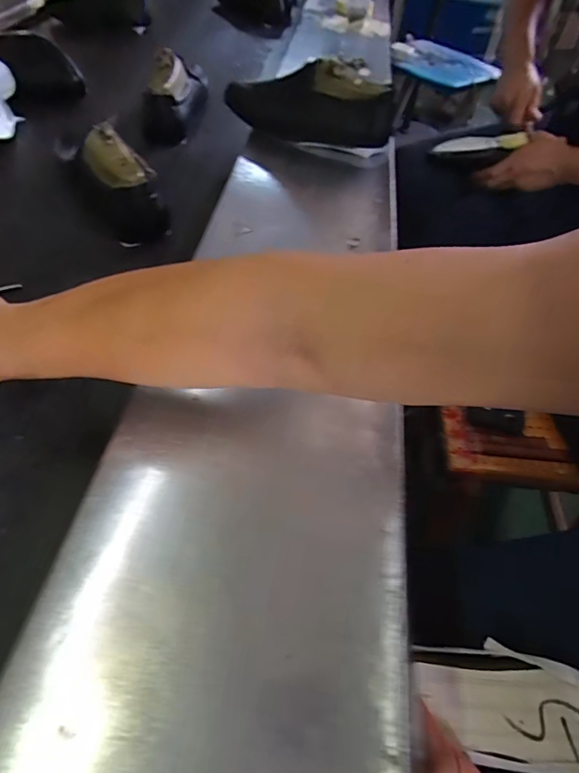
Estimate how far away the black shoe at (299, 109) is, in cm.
69.3
